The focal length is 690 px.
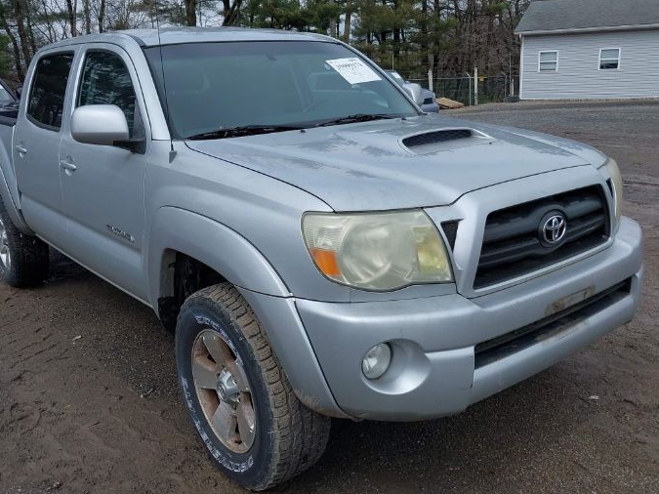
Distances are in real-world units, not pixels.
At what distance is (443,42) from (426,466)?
35.6 metres

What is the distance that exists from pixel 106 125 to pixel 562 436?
2495 mm

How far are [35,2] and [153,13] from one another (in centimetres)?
656

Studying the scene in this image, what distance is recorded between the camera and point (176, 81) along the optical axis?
344 cm

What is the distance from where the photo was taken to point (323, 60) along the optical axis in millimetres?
4061

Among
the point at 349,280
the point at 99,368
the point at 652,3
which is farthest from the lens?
the point at 652,3

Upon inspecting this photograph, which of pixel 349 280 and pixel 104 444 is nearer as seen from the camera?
pixel 349 280

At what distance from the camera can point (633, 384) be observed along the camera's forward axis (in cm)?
358

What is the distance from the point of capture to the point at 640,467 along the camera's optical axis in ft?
9.46

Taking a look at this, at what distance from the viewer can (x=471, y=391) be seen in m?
2.39

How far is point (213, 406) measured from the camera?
298 cm

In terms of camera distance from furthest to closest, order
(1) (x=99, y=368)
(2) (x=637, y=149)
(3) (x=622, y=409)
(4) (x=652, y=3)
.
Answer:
(4) (x=652, y=3), (2) (x=637, y=149), (1) (x=99, y=368), (3) (x=622, y=409)

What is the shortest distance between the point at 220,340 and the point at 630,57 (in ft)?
102

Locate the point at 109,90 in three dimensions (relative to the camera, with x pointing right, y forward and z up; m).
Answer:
(-1.21, 3.76, 0.86)

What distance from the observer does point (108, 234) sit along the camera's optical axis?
3.64 meters

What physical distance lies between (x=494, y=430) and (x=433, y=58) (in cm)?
3679

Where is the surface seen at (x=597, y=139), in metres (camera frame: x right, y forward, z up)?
(5.14, 13.29, 2.07)

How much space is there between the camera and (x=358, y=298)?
7.63 ft

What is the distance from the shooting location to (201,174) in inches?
111

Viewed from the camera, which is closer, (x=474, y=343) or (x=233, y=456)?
(x=474, y=343)

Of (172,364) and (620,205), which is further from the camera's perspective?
(172,364)

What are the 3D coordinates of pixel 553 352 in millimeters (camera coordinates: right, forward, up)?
(857, 2662, -406)

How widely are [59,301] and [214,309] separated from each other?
9.80 ft
